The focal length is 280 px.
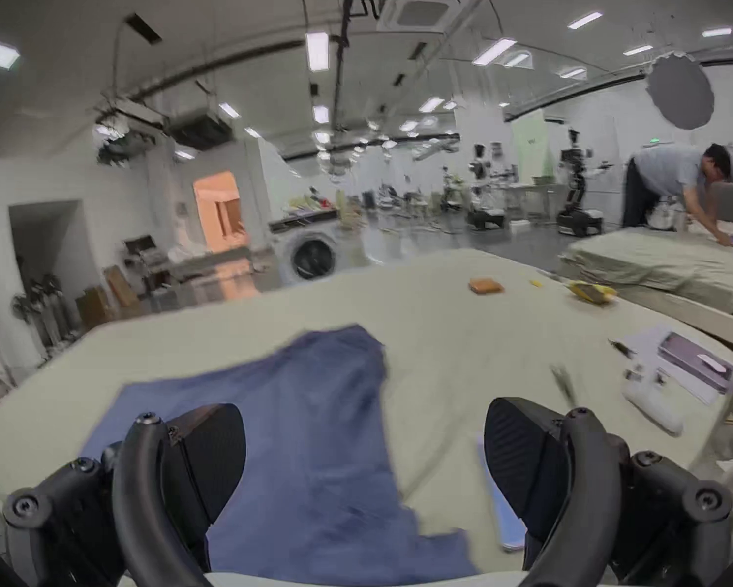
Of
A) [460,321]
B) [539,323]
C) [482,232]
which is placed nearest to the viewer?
[539,323]

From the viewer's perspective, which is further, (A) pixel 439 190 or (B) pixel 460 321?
(A) pixel 439 190

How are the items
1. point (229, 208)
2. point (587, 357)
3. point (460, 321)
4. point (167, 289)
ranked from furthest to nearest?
1. point (229, 208)
2. point (167, 289)
3. point (460, 321)
4. point (587, 357)

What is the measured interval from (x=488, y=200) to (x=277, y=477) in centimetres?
526.8

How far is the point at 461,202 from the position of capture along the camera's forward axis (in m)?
8.043

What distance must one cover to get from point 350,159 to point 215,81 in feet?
15.787

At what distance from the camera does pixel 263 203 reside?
254.27 inches

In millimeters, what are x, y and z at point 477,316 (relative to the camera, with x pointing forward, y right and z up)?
(599, 250, -54)

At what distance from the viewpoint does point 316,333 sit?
600 millimetres

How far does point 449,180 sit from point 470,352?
854.8 centimetres

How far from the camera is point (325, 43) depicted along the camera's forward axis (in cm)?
300.0

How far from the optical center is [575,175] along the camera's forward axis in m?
3.025

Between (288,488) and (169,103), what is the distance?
8188 millimetres

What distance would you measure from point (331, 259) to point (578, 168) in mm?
3683

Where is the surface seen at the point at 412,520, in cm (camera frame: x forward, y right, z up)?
(21.7, 4.5, -22.5)

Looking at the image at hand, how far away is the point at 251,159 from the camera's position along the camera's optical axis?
19.967 ft

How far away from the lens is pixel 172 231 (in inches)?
219.53

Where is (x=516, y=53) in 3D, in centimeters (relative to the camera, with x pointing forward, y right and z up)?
(570.4, 473.1, 740.1)

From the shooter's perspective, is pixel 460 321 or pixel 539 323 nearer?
pixel 539 323

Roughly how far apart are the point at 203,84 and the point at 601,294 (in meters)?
9.257

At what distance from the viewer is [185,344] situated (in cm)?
74.3

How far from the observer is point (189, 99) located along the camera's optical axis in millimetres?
5636

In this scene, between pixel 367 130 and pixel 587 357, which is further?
pixel 367 130
